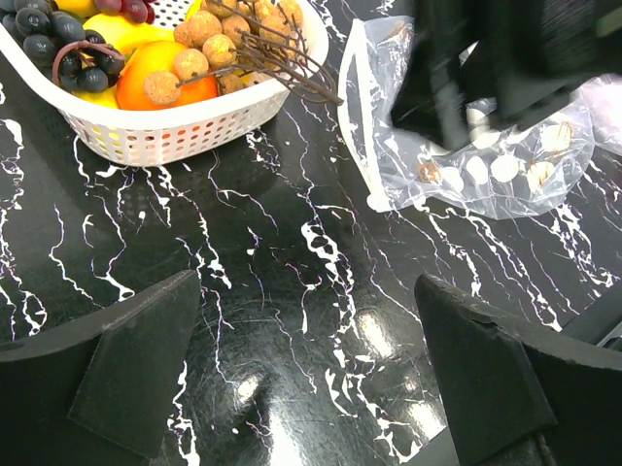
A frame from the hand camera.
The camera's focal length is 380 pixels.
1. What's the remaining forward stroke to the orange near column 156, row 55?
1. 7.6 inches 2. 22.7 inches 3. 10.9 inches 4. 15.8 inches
1.
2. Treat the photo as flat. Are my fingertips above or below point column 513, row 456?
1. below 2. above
2.
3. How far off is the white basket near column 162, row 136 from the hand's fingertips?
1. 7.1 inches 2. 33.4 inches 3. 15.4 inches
1.
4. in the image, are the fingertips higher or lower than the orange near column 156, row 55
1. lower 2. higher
1.
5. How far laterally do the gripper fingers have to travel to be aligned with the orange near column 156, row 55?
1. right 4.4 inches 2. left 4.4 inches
2.
